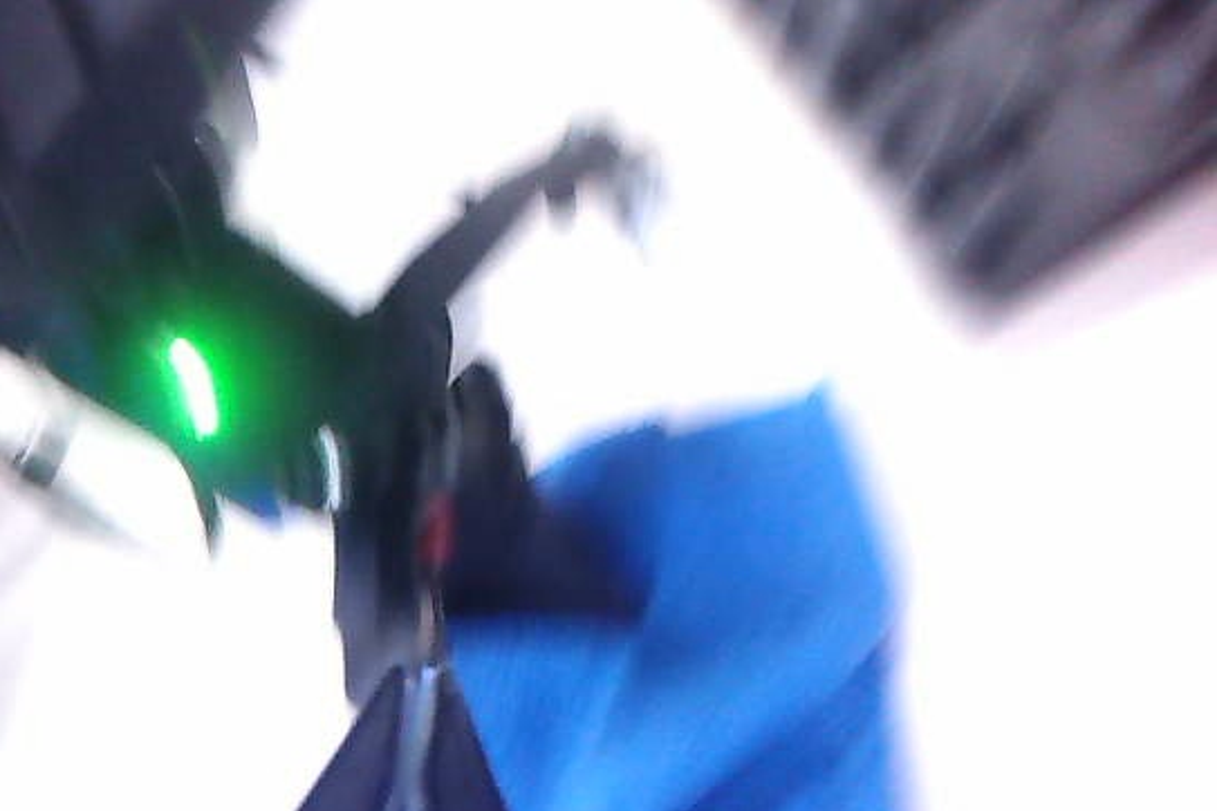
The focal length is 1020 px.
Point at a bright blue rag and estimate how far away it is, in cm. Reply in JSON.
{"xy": [731, 704], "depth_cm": 24.9}
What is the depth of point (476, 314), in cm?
36.3
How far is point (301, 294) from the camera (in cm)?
22.2
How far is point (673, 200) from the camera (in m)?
0.33
